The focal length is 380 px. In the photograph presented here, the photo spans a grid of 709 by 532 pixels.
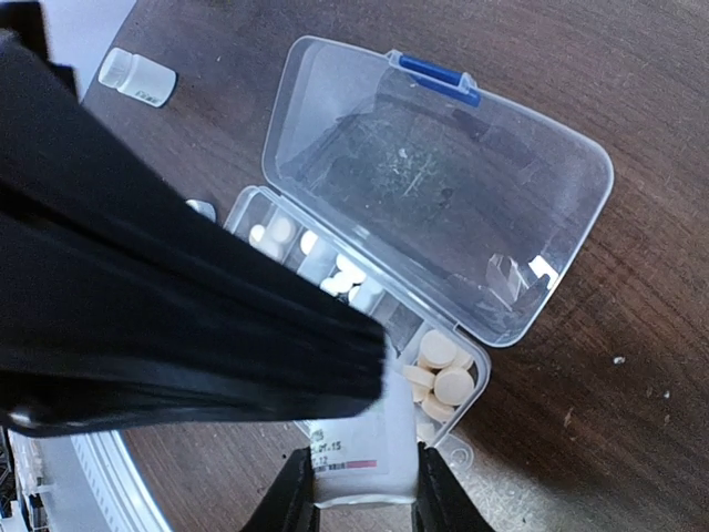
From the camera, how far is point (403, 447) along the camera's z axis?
0.259 feet

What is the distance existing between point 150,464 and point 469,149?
283 millimetres

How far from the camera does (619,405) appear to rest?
95mm

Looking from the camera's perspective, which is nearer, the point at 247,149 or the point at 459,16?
the point at 459,16

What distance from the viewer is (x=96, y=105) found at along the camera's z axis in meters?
0.370

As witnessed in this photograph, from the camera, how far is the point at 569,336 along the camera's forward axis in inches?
4.20

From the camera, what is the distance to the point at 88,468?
27.9 cm

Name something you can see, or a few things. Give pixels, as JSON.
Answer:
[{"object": "organizer box", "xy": [390, 316]}]

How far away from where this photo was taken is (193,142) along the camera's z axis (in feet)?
0.730

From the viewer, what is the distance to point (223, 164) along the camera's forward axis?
202 mm

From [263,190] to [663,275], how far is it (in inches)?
6.87

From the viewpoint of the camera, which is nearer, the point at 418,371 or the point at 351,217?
the point at 418,371

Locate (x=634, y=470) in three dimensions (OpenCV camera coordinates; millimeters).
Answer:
(90, 68, 88)

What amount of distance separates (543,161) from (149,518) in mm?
343

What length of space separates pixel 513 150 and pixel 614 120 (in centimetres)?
4.0

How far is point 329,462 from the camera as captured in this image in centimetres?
7.6

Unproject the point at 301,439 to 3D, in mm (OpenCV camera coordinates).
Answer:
(-26, 78, 153)

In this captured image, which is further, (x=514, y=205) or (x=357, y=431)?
(x=514, y=205)
